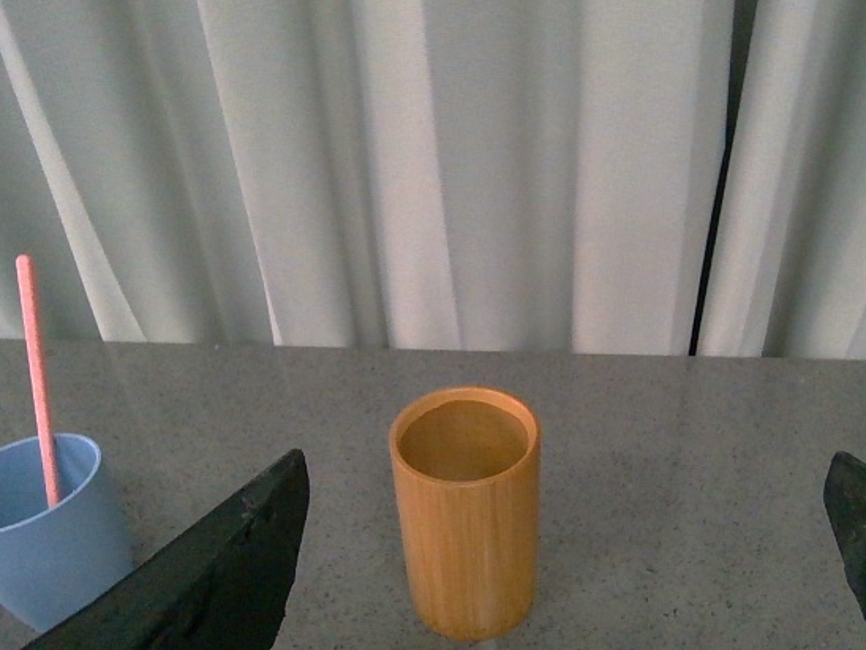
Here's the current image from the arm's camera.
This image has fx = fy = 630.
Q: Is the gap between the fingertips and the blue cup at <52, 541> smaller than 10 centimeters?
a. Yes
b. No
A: b. No
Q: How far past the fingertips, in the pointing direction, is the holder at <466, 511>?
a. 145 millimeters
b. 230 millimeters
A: a. 145 millimeters
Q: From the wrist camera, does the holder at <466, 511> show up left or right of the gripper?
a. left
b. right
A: a. left
